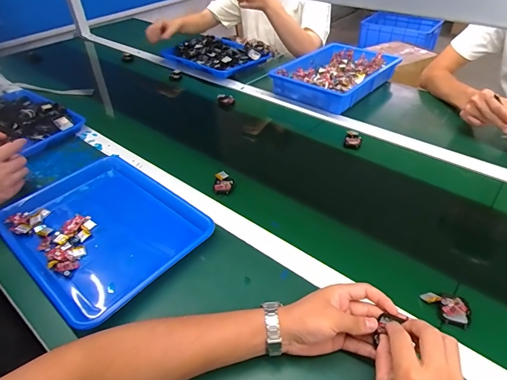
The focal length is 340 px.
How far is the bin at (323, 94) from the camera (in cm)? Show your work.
Endpoints: (269, 75), (401, 60)
True size ≈ 38.7 cm
Apparent size = sqrt((401 - 269)^2 + (75 - 60)^2) = 133 px
Distance from the camera = focal length * true size / apparent size = 340 * 38.7 / 133 = 98.9 cm
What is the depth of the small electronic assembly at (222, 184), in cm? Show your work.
Endpoints: (223, 170), (223, 194)
True size ≈ 4.8 cm
Apparent size = 194 - 170 = 24 px
Distance from the camera = focal length * true size / apparent size = 340 * 4.8 / 24 = 68.0 cm
